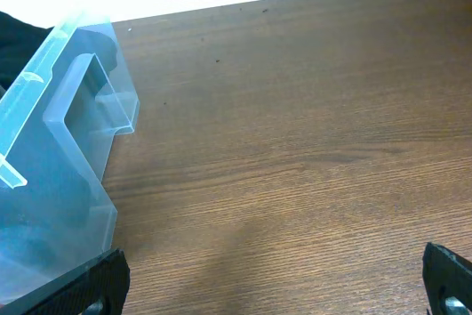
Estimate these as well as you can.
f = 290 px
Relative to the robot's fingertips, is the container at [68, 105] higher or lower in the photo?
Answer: higher
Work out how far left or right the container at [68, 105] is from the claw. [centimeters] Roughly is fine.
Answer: left 14
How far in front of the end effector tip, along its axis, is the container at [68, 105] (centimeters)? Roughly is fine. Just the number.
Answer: 12
